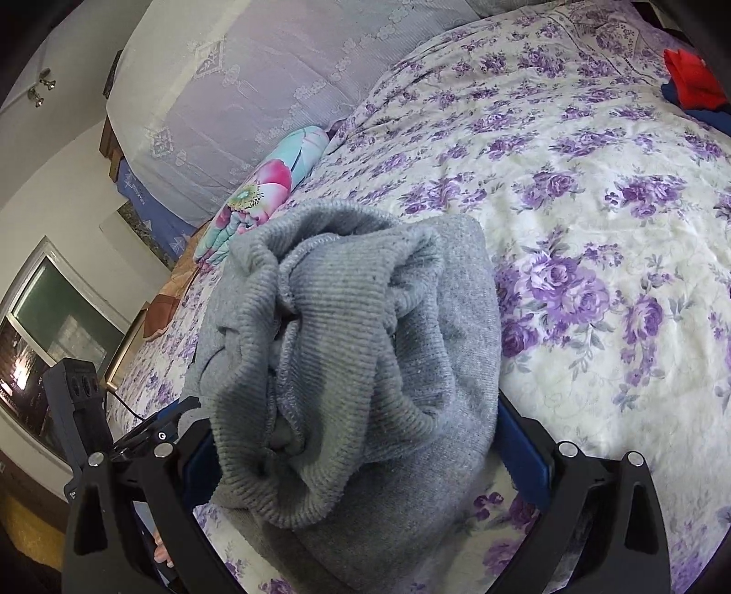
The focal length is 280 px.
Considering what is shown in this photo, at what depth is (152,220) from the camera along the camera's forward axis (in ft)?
4.38

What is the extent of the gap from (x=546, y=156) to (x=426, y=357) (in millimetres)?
206

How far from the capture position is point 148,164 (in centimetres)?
86.3

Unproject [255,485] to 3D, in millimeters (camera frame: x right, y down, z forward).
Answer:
(-31, 48, 63)

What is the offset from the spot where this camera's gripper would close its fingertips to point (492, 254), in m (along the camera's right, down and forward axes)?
(0.069, -0.069, 0.017)

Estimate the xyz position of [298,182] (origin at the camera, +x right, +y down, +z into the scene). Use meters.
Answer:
(-0.181, -0.335, 0.667)

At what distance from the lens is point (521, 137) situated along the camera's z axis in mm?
205

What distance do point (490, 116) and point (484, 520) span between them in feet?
1.33

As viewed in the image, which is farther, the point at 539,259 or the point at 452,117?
the point at 452,117

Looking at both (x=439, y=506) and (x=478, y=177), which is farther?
(x=478, y=177)

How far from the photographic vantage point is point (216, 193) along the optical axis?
1.02 meters

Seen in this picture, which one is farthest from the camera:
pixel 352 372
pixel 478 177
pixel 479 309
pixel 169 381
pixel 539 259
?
pixel 169 381

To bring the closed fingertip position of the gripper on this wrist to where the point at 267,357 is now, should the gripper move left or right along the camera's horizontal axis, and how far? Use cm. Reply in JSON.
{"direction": "left", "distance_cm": 2.7}

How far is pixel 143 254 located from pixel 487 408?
2.14 meters

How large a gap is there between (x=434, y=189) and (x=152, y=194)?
144.4 centimetres

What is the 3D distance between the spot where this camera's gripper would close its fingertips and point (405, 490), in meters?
0.06

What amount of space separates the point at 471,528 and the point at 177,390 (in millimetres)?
405

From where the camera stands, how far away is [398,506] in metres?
0.07

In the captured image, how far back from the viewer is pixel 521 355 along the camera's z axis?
0.10m

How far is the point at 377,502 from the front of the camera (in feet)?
0.23

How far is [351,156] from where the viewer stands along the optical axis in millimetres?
580

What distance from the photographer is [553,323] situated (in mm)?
98

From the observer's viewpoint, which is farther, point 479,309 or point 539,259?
point 539,259

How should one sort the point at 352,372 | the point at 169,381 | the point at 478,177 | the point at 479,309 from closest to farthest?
the point at 352,372 → the point at 479,309 → the point at 478,177 → the point at 169,381

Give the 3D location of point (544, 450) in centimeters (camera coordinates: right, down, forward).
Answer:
(5.0, 3.9, 6.1)

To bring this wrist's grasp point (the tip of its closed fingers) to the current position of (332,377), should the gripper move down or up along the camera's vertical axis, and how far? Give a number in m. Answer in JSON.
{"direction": "up", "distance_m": 0.021}

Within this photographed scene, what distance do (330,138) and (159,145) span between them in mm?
787
